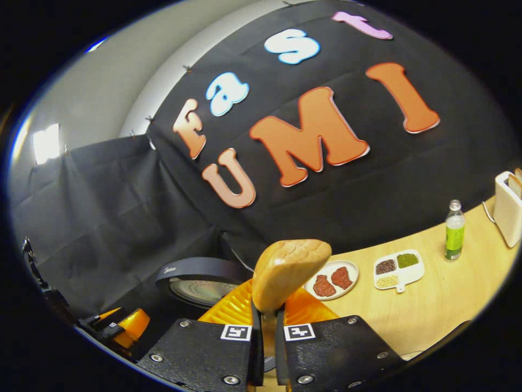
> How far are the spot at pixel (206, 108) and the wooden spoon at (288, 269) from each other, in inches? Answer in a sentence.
The real-world distance between the spot at pixel (206, 108) and the wooden spoon at (288, 269) is approximately 33.0 in.
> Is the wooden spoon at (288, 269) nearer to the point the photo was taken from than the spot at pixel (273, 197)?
Yes.
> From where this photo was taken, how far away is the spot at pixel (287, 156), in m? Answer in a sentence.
From where the picture was taken, the spot at pixel (287, 156) is about 0.615 m away.
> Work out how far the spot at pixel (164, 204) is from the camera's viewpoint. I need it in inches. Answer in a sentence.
The estimated depth of the spot at pixel (164, 204) from the camera is 41.3 in.
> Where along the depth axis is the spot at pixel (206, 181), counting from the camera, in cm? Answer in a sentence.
The depth of the spot at pixel (206, 181) is 87.7 cm.
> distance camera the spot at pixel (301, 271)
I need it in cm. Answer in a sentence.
In this image, the depth of the spot at pixel (301, 271) is roughly 7.8 cm.
